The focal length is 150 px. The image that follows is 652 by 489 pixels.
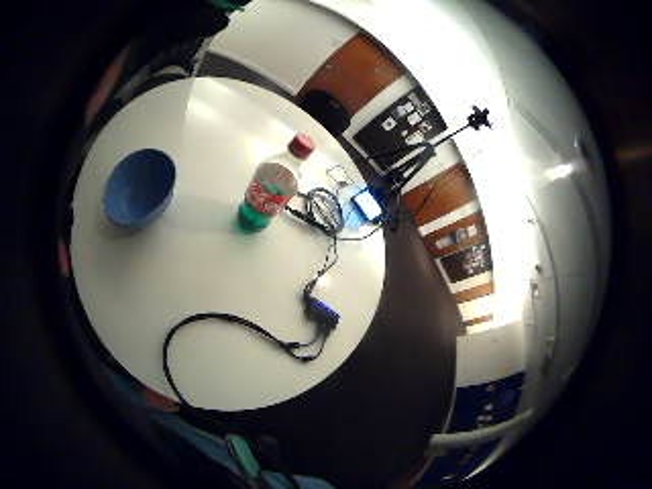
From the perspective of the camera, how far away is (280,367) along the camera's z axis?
0.718 ft

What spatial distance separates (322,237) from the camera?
0.446 metres

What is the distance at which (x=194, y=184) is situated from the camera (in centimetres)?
24.7

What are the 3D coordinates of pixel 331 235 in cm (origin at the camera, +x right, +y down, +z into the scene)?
(0.0, -0.1, 45.6)

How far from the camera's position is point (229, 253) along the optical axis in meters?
0.259

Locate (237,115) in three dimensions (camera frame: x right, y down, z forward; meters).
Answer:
(-0.328, -0.423, 0.390)

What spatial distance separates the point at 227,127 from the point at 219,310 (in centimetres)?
49.9

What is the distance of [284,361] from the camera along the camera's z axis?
0.752ft

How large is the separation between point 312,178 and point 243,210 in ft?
1.045

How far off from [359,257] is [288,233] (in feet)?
0.848

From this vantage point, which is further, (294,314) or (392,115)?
(392,115)

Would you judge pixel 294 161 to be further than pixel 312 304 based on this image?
No

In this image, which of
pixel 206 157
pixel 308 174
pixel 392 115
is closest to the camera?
pixel 206 157

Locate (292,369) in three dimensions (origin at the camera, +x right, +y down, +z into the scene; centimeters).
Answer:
(-7.4, 25.9, 22.8)

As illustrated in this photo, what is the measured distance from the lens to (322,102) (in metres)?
1.004

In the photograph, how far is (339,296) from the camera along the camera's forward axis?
15.12 inches

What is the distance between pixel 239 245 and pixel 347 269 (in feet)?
0.981

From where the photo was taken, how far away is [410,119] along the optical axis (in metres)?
2.402

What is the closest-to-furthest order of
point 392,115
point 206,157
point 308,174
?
point 206,157 → point 308,174 → point 392,115

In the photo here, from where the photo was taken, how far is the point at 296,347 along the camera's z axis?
249 millimetres

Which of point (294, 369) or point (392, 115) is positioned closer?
point (294, 369)

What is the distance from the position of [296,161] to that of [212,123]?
401 millimetres

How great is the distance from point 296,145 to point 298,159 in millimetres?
21
